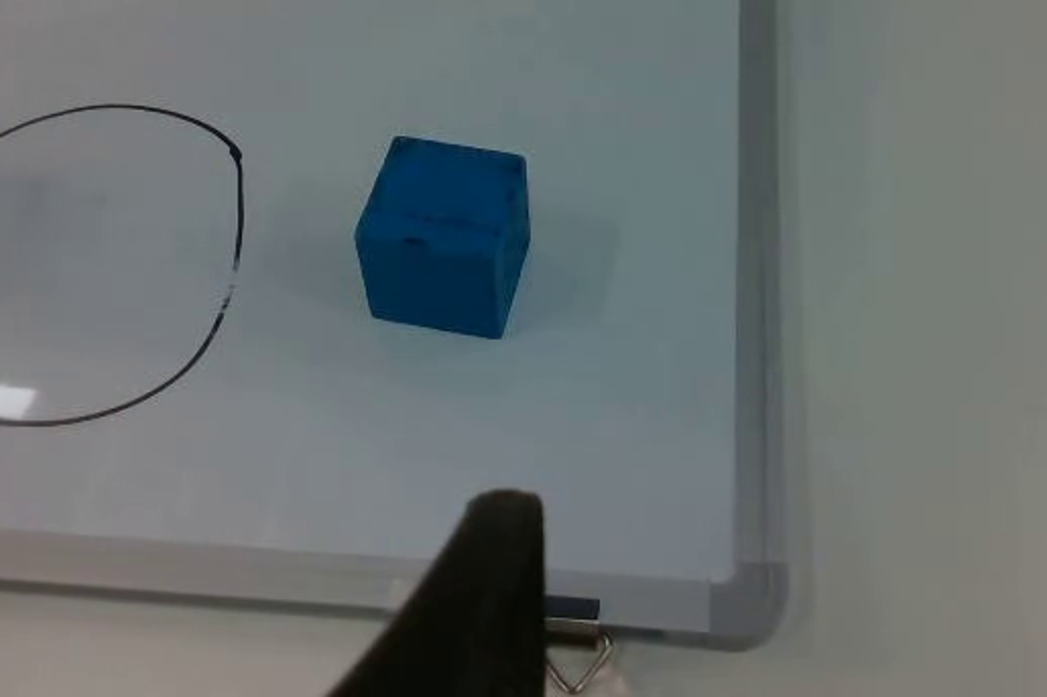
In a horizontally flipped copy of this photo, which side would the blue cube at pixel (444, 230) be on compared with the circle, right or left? left
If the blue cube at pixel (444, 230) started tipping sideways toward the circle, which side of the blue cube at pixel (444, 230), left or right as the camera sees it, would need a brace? left
